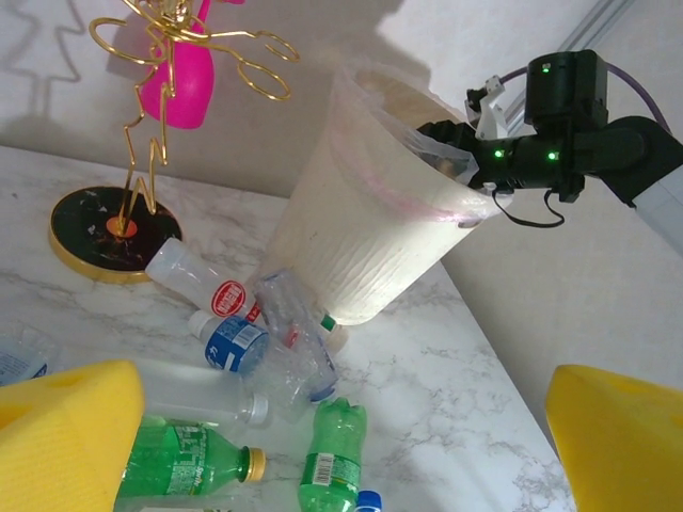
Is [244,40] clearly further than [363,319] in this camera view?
No

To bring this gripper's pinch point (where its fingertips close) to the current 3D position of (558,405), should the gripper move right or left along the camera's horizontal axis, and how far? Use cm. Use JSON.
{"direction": "right", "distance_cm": 4.8}

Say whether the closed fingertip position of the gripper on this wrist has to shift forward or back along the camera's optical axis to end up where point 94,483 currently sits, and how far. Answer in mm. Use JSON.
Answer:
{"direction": "back", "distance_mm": 17}

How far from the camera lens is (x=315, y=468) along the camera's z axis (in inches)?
16.81

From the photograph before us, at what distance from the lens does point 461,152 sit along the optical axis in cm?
44.7

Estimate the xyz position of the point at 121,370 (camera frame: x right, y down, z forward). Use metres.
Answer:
(-0.046, 0.024, 0.087)

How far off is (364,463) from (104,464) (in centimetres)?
48.5

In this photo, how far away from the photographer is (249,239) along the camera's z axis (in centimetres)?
67.2

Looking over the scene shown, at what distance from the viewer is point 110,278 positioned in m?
0.494

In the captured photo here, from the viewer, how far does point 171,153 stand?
2.204ft

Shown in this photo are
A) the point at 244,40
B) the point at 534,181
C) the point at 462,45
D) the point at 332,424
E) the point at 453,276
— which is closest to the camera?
the point at 534,181

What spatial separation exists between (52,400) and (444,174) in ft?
1.406

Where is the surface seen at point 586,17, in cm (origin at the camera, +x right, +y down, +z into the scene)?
(44.6, -42.9, 74.8)

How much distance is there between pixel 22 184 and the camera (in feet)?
1.727

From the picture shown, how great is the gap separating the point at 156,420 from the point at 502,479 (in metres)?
0.497

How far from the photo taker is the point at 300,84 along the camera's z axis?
2.155 ft

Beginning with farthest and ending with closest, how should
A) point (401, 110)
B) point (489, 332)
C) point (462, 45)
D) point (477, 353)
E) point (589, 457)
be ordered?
point (489, 332) > point (477, 353) > point (462, 45) > point (401, 110) > point (589, 457)

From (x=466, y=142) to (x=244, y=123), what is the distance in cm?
37.5

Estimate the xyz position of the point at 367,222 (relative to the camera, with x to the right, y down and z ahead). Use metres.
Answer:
(0.033, -0.038, 0.504)

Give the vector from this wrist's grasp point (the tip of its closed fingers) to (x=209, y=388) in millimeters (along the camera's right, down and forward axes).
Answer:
(-133, 107, 327)

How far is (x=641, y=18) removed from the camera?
70.8cm

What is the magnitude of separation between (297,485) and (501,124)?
47.4 cm

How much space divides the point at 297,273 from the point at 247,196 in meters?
0.218

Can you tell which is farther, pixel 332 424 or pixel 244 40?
pixel 244 40

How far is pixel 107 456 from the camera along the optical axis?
0.082 metres

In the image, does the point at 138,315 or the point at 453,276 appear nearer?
the point at 138,315

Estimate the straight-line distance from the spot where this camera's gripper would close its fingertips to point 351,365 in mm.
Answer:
528
